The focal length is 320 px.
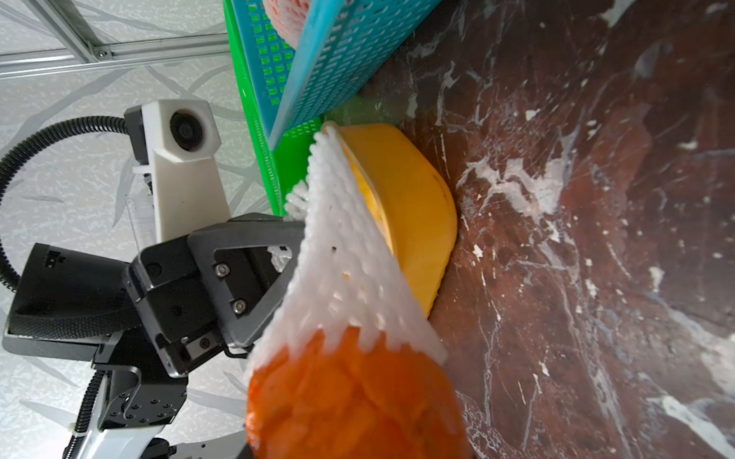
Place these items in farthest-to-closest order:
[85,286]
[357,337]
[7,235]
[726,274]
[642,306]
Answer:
[7,235], [85,286], [642,306], [726,274], [357,337]

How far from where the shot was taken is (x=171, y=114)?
177mm

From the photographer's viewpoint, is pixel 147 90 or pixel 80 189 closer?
pixel 80 189

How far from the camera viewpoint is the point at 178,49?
0.740 meters

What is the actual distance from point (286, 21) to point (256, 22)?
117 mm

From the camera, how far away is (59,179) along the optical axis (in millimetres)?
673

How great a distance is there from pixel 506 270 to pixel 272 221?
15.2 cm

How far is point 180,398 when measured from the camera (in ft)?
0.816

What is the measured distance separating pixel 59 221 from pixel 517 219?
2.942ft

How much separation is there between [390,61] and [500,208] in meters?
0.164

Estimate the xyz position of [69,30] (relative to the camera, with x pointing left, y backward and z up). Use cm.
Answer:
(56.5, -60.5, 35.1)

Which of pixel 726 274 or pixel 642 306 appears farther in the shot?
pixel 642 306

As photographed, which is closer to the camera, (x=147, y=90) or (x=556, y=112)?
(x=556, y=112)

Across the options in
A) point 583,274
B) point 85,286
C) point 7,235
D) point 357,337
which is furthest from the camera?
point 7,235

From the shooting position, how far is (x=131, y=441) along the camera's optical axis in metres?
0.256

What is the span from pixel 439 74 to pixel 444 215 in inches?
3.62

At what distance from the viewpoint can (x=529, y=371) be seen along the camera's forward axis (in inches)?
8.43

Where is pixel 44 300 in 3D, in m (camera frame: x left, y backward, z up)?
(0.191, -0.178, -0.039)

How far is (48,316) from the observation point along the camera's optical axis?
0.587ft

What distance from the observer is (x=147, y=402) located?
236mm

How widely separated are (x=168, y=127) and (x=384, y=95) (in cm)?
19.8

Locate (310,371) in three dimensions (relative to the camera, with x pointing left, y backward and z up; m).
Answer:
(0.013, -0.070, -0.030)

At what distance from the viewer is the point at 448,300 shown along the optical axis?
290mm
